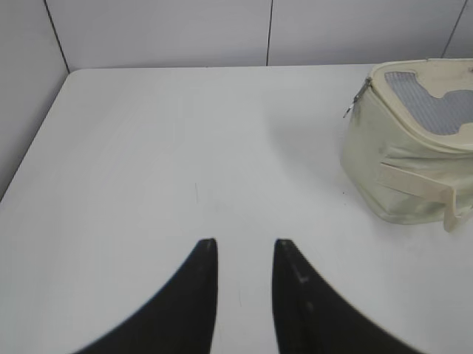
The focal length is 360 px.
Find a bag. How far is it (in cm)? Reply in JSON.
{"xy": [408, 153], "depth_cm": 37.1}
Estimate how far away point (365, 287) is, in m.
0.39
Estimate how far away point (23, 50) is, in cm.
55.4
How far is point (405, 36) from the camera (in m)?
0.74
